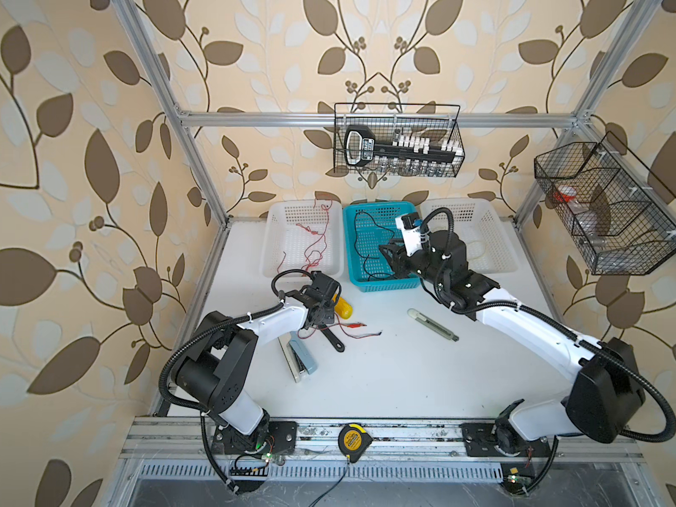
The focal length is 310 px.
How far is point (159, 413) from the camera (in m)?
0.811
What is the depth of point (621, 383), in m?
0.461
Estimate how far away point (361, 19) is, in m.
0.755
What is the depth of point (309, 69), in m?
0.839
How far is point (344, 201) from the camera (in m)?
1.189
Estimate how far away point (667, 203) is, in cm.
67.7
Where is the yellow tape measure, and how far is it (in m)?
(353, 440), 0.720 m
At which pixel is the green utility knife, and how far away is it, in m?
(412, 312), 0.964 m
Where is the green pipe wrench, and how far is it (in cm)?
(340, 347), 89.8 cm
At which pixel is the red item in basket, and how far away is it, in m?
(566, 198), 0.822 m
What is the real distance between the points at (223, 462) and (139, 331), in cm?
38.7
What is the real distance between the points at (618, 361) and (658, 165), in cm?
56.4
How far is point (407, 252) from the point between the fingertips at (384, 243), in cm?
10.5
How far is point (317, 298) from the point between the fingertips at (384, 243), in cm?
21.7
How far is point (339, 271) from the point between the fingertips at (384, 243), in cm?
22.1
